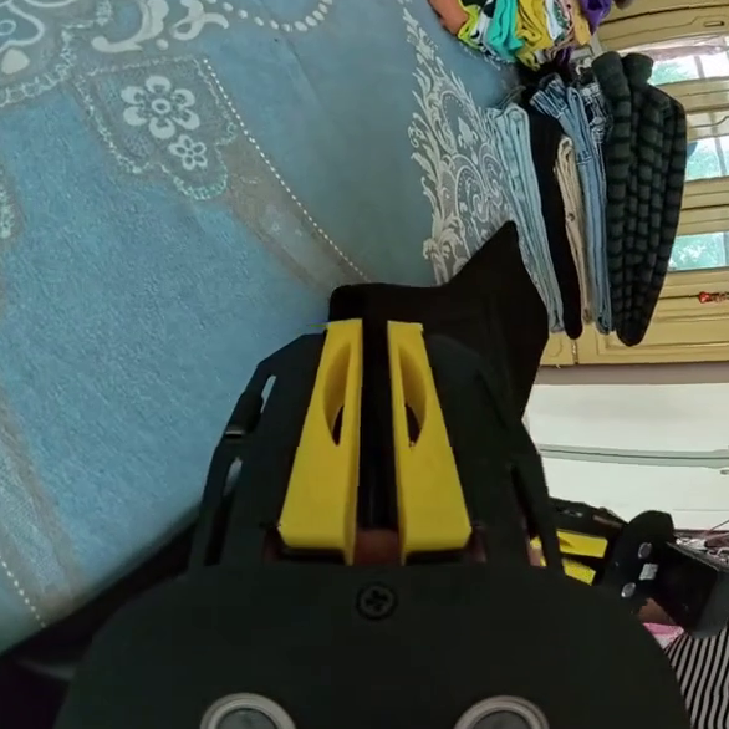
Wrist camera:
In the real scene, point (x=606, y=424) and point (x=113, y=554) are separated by 2.281 m, point to point.
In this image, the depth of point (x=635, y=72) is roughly 0.272 m.
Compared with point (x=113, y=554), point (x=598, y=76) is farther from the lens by 0.189 m.
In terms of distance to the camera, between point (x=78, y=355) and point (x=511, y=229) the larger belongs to point (x=511, y=229).
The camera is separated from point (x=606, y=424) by 1.770 m.
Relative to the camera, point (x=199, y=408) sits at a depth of 0.147 m.
